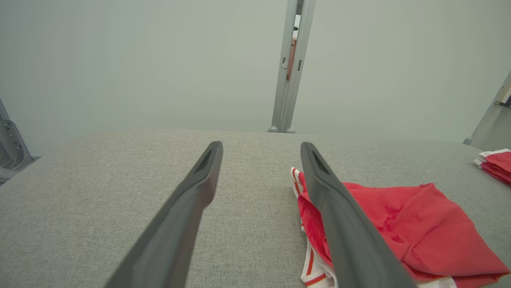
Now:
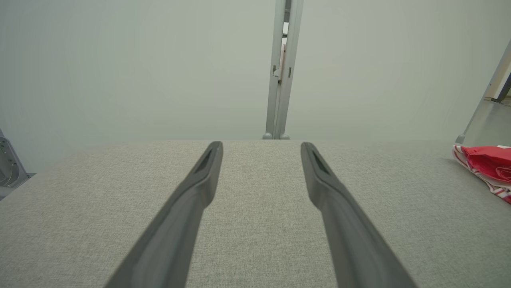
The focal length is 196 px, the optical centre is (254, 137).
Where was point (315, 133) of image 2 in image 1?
[322, 128]
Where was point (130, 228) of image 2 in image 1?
[138, 214]
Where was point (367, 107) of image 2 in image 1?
[377, 104]
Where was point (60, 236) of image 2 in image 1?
[66, 219]
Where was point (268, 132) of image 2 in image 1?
[273, 125]
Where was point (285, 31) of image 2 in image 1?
[296, 24]
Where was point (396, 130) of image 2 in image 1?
[404, 129]
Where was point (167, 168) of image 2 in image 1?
[174, 156]
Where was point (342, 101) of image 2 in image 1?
[351, 97]
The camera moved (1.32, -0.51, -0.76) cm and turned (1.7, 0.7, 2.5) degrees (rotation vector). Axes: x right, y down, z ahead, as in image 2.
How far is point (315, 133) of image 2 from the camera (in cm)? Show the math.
Same point in image 1: (322, 128)
Lens distortion: small
Corrected for the turn = (322, 128) rotated by (-1.7, -0.7, -2.5) degrees = (319, 131)
Shift in x = 319 - 315 = 4 px, too small to triangulate
Estimated depth ≈ 82.3 cm
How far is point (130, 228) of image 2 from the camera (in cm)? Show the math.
Same point in image 1: (138, 214)
Lens distortion: small
Corrected for the turn = (138, 214) rotated by (-1.7, -0.7, -2.5) degrees = (137, 227)
Shift in x = 137 - 130 = 7 px, too small to triangulate
Estimated depth ≈ 23.5 cm
